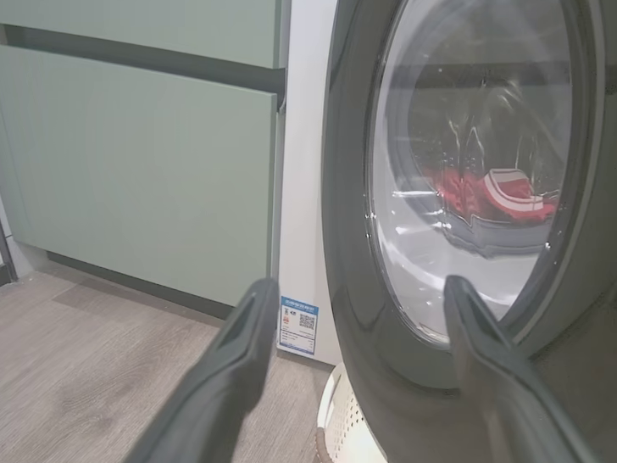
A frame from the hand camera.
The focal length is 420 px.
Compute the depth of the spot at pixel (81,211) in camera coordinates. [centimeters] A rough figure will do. Approx. 86 centimeters
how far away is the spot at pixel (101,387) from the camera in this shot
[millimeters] Approx. 748 millimeters
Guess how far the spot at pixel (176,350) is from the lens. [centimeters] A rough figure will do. Approx. 84 centimeters
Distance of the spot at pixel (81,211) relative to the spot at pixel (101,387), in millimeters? Approx. 332 millimeters
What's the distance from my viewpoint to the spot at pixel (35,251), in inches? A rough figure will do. Approx. 41 inches
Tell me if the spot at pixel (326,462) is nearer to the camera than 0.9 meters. Yes
